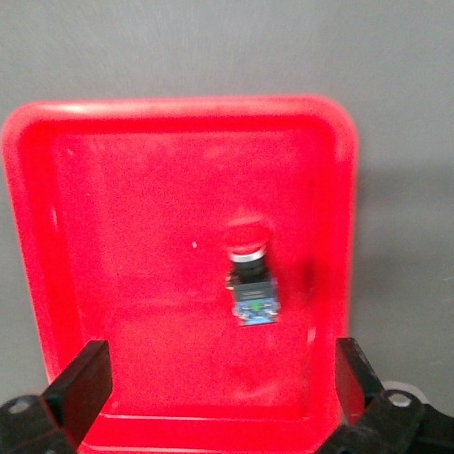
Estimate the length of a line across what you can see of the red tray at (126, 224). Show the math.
Real size ≈ 26.6 cm
Edges: (26, 275), (349, 275)
Apparent size = 349 − 26 = 323 px
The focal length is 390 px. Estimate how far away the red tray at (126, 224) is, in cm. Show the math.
Depth = focal length × real size ÷ apparent size = 390 × 26.6 ÷ 323 = 32.1 cm
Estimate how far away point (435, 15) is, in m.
0.274
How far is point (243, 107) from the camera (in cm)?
27.9
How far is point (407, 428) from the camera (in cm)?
9.4
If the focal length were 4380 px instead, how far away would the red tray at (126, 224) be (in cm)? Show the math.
Depth = focal length × real size ÷ apparent size = 4380 × 26.6 ÷ 323 = 360.7 cm
